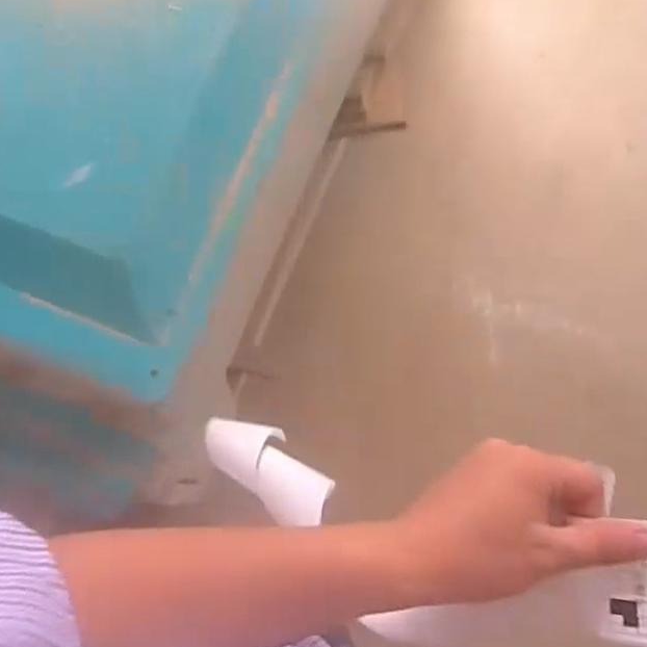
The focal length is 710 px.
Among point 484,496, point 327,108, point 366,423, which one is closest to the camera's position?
point 484,496

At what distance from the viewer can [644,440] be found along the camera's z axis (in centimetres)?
176.5

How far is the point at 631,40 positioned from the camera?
5.495ft

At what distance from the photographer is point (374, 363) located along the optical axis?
52.90 inches

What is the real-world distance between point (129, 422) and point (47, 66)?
1.103 ft

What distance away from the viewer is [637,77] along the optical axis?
1.682 m

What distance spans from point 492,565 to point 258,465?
0.679ft

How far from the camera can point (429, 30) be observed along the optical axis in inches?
63.80

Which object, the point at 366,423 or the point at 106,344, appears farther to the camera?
the point at 366,423

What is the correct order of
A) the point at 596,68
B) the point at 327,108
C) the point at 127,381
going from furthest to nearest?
the point at 596,68 → the point at 327,108 → the point at 127,381

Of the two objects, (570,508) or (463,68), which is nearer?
(570,508)

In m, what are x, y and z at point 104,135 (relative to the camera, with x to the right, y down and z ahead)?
(-0.189, -0.161, 0.603)

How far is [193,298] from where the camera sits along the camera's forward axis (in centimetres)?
60.2

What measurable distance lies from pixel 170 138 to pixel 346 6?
0.417 metres

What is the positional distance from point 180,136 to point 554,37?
1.374 meters

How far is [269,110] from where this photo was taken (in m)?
0.629

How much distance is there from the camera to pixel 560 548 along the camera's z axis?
14.87 inches

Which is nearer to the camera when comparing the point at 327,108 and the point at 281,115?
the point at 281,115

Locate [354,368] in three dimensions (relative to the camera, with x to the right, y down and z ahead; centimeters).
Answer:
(5.5, 8.6, 137.1)

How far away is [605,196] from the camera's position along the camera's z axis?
5.637ft

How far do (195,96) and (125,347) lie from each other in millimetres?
226

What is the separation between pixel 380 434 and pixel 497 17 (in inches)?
40.77

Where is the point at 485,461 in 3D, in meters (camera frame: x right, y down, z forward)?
(0.087, 0.075, 0.398)
